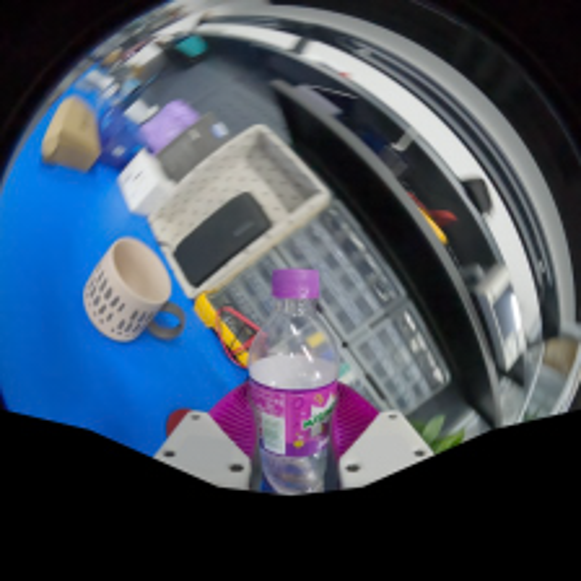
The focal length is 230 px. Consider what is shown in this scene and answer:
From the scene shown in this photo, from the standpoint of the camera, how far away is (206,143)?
0.462 meters

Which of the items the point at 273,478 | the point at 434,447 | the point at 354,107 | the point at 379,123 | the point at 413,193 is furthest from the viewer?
the point at 413,193

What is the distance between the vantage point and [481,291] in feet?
0.991

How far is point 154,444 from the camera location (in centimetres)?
16.1

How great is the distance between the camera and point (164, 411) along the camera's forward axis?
211 mm

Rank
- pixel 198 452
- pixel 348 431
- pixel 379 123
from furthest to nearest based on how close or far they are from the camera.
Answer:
pixel 379 123
pixel 348 431
pixel 198 452

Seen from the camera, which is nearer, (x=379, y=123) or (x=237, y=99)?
(x=379, y=123)

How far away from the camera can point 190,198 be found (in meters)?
0.496

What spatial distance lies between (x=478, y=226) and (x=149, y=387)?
0.726 metres

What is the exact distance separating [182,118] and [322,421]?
0.750m

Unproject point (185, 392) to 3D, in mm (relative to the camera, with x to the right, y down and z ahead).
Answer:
(-146, 143, 266)

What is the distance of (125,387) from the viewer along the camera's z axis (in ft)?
0.597

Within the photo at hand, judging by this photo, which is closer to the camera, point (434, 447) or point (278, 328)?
point (278, 328)

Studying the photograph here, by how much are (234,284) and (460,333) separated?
556mm

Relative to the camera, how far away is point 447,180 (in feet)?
1.356

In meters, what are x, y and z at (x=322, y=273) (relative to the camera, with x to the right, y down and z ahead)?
(0.069, -0.035, 0.497)

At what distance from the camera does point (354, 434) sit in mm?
84

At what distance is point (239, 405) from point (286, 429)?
0.028 m

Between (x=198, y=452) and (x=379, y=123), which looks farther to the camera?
(x=379, y=123)

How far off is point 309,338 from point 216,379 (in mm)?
300

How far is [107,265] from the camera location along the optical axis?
168 mm

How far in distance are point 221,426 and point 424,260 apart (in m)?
0.470

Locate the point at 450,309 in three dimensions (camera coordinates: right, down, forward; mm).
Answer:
(358, 46, 419)
